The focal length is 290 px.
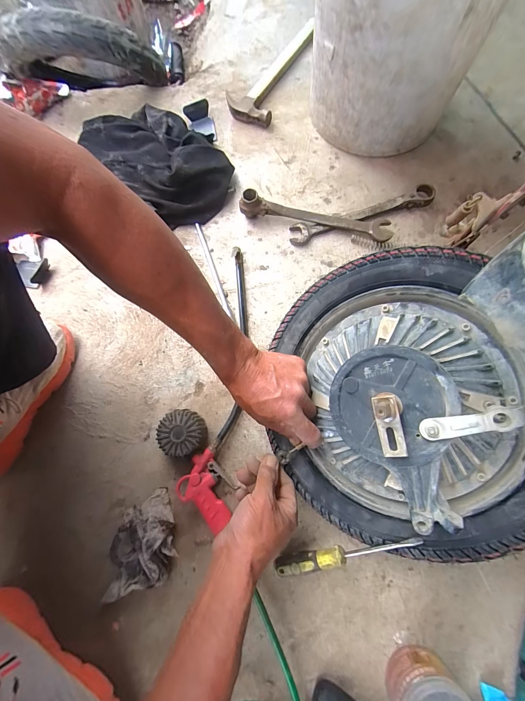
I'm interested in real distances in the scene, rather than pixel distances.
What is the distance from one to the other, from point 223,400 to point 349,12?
60.2 cm

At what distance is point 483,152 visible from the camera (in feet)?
2.01

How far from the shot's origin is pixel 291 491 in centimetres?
36.7

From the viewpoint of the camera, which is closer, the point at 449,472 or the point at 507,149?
the point at 449,472

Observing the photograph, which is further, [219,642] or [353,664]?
[353,664]

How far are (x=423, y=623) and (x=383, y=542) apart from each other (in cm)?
16.7

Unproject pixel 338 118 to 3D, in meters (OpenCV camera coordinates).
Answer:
(0.144, -0.440, 0.557)

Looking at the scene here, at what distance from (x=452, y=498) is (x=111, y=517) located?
18.35 inches

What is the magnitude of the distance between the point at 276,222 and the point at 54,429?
54.6 cm

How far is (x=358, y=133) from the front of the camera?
56.2cm

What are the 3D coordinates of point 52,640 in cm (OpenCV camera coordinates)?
(-29.1, 40.1, 40.7)

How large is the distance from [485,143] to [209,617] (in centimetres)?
92.2

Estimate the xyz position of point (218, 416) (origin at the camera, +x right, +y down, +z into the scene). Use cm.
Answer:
(-7.0, 10.6, 47.3)

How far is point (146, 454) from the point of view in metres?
0.47

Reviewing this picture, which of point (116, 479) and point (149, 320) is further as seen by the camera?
point (149, 320)

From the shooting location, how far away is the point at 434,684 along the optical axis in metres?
0.33

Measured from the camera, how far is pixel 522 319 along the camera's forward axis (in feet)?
0.57

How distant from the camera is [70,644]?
1.358 feet

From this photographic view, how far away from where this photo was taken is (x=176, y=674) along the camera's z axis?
242 mm

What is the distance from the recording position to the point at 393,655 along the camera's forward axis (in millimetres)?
384

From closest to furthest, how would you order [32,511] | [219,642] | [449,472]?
[219,642]
[449,472]
[32,511]

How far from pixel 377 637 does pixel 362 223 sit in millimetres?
629

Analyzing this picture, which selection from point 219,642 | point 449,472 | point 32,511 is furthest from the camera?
point 32,511
